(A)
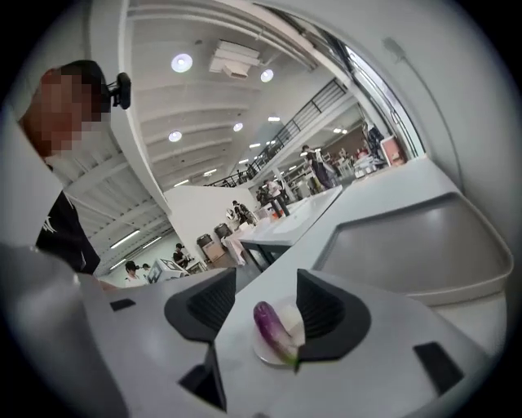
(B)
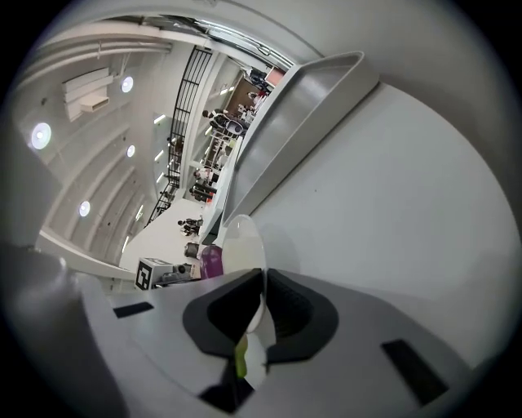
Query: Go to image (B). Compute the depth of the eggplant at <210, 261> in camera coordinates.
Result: I'd say 16.8 cm.
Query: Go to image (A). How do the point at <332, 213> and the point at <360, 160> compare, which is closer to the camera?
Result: Pretty sure it's the point at <332, 213>.
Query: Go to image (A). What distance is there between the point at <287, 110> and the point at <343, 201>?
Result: Somewhere around 597.4 cm.
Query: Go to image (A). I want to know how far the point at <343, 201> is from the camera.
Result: Estimated at 63.1 cm.
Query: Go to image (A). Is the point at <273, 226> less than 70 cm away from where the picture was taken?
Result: no
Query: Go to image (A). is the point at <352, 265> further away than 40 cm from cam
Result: no
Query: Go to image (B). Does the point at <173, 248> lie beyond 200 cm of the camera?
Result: yes
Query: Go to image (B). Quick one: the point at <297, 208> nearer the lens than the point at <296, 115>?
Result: yes
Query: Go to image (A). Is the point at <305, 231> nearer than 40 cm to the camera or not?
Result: no
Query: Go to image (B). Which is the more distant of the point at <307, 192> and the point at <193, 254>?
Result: That's the point at <193, 254>.
